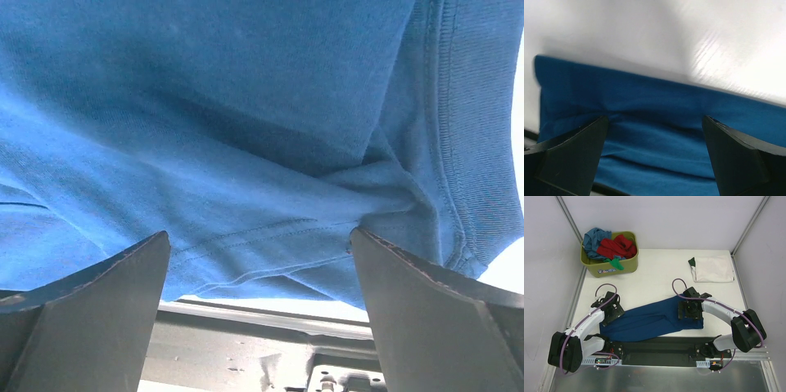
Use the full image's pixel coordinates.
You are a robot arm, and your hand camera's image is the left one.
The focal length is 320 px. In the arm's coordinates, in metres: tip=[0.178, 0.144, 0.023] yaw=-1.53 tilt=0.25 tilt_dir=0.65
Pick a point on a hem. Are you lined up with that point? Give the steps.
Hem: at (270, 236)
Going straight down, the gripper lands at: (263, 222)
Gap right in the image ≈ 0.004 m
Gap up in the image ≈ -0.009 m
Image right, in the arm's axes = (cos(yaw), sin(yaw)) = (cos(-1.53), sin(-1.53)) = (0.041, -0.999)
Image up, in the arm's axes = (-sin(yaw), cos(yaw)) = (0.999, 0.041)
Move = gap right × image right + gap up × image up = 0.004 × (0.041, -0.999) + (-0.009) × (0.999, 0.041) = (-0.009, -0.004) m
New position = tip + move = (0.178, 0.144) + (-0.009, -0.004) = (0.169, 0.140) m
Distance to move = √((-0.009)² + (-0.004)²) = 0.010 m
Lined up (within 0.02 m)? 0.010 < 0.02, so yes
